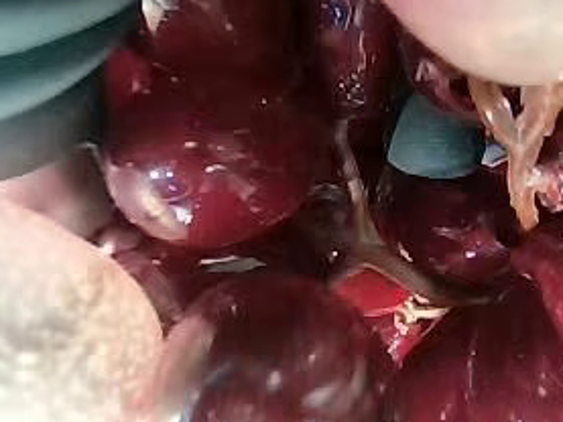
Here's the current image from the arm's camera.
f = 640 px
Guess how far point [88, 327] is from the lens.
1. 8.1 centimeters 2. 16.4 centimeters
1
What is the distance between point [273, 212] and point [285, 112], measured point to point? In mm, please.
13 millimeters
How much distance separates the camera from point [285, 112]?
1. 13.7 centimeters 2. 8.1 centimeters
2
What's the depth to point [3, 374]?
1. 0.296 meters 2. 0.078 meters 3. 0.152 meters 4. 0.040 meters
2
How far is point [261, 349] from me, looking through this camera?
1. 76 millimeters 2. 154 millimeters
1
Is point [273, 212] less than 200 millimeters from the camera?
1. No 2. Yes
2
